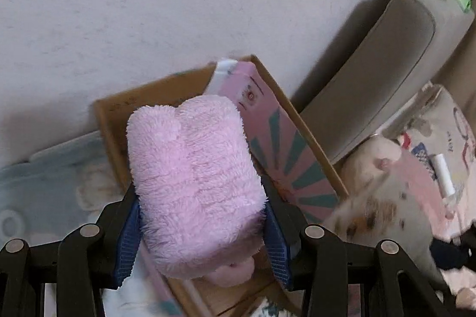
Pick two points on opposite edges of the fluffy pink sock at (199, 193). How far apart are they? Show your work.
Real size ≈ 5.0 cm
Endpoints: (139, 204), (261, 183)
Apparent size = sqrt((261 - 139)^2 + (204 - 183)^2) = 124 px
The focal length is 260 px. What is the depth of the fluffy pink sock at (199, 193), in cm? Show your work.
Distance = focal length * real size / apparent size = 260 * 5.0 / 124 = 10.5 cm
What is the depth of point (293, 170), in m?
0.238
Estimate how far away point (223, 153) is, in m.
0.107
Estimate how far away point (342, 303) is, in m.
0.049
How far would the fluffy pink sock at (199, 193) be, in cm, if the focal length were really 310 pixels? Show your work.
Distance = focal length * real size / apparent size = 310 * 5.0 / 124 = 12.5 cm
